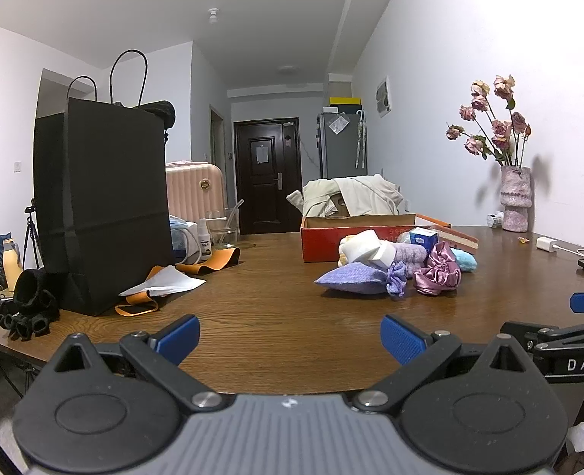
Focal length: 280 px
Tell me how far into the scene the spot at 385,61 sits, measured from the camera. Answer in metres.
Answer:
2.16 m
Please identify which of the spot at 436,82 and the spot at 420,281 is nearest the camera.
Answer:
the spot at 420,281
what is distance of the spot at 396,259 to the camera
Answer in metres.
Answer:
0.45 m
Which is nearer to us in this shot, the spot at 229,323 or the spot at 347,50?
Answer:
the spot at 229,323
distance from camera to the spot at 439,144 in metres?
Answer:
1.52 m
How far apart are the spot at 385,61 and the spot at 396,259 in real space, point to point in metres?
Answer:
2.48 m
